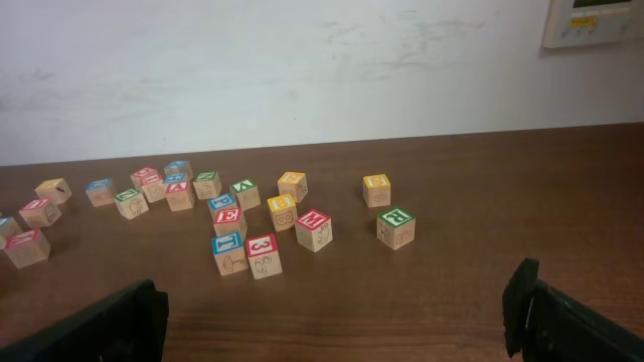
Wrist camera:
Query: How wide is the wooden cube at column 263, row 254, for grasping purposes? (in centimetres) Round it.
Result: 3
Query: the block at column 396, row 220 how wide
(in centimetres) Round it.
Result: 4
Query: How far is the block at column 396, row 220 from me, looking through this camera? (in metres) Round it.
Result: 0.35
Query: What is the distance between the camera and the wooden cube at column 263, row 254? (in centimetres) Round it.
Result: 33
